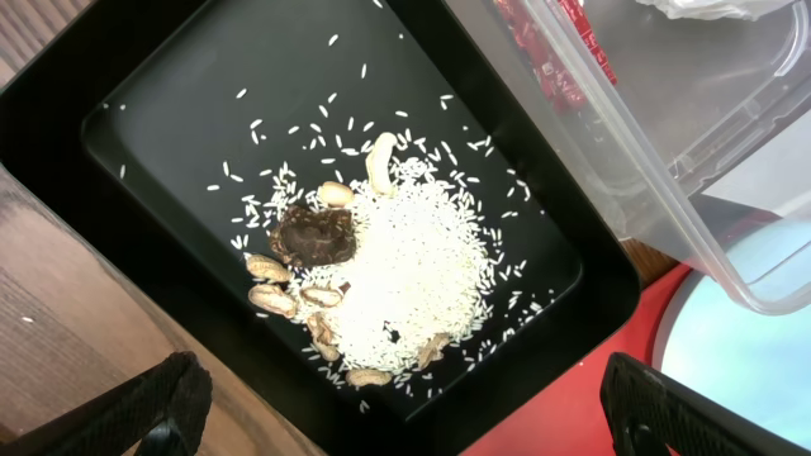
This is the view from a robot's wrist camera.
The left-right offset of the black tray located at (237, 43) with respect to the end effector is 83 millimeters to the left.
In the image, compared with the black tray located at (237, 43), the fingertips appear lower.
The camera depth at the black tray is 203 millimeters.
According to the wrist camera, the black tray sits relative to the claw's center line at 66 millimeters up.
